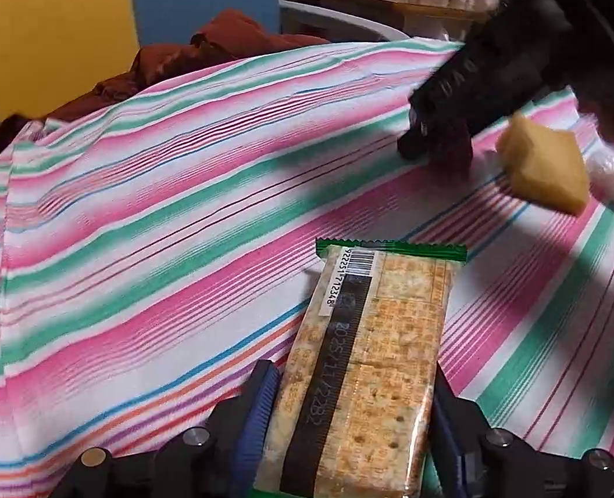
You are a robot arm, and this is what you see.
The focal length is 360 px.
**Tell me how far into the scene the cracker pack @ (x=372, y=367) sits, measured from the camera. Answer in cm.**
It's about 10.2 centimeters away.

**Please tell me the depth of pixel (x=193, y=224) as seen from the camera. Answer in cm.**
18.3 centimeters, roughly.

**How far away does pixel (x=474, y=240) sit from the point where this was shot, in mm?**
The camera is 175 millimeters from pixel (x=474, y=240).

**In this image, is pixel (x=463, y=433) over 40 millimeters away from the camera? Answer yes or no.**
Yes.

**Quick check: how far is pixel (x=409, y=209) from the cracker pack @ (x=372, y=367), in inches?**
About 4.5 inches, straight-line.

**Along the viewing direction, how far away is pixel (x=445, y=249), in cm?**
Close to 13.2 centimeters.

